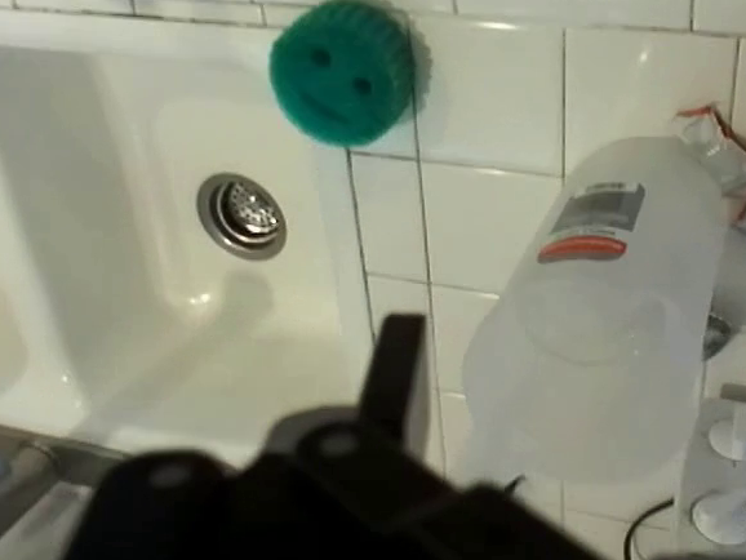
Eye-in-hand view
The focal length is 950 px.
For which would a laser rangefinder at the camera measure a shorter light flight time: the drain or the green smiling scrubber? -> the green smiling scrubber
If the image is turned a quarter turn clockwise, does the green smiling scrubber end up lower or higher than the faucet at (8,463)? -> lower
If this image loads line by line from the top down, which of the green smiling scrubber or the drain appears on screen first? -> the green smiling scrubber
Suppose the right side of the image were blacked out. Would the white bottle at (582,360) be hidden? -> yes
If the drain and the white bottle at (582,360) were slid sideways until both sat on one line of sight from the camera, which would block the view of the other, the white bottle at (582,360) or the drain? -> the white bottle
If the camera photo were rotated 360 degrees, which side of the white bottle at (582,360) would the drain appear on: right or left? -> left
